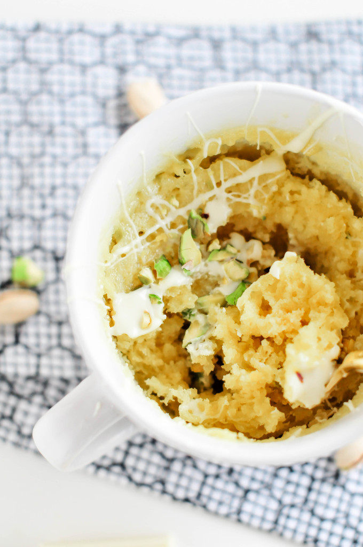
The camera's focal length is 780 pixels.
### What depth does the camera see the white chocolate drizzle at pixel column 218, row 194 at?
That's 8.3in.

### How much distance separates the camera from the green pistachio piece at pixel column 188, row 251?
8.2in from the camera.

### Guess how far point column 107, row 195 is from the lens.
Close to 7.5in.

### How far is point column 117, row 278 from me, looking through this camera?
8.0in from the camera.

### how far is the green pistachio piece at pixel column 188, row 251 from point column 117, row 278 in real life
About 0.8in, straight-line.

### So how far away from us is point column 155, row 220 in this picture?
Roughly 8.2in.

